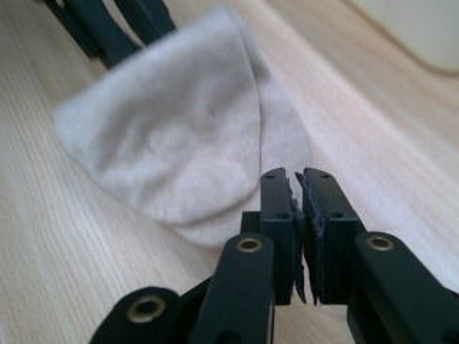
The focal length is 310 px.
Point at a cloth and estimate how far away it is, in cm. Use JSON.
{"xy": [165, 168], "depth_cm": 13.0}
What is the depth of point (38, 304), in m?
0.128
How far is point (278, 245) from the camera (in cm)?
6.8
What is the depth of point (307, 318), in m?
0.124
